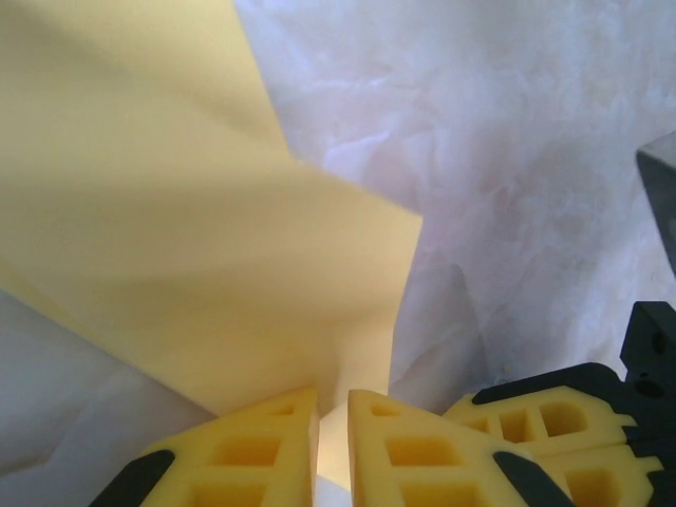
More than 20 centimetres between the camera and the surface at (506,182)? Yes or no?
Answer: No
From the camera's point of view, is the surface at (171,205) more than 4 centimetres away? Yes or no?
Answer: Yes
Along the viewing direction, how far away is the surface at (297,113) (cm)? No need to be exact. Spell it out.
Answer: Nine centimetres
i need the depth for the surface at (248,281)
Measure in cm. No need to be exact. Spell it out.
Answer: Nine centimetres
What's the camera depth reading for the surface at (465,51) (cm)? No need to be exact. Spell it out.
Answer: Eleven centimetres
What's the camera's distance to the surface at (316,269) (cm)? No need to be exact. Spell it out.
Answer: Ten centimetres
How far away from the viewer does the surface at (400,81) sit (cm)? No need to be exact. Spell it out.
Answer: Ten centimetres
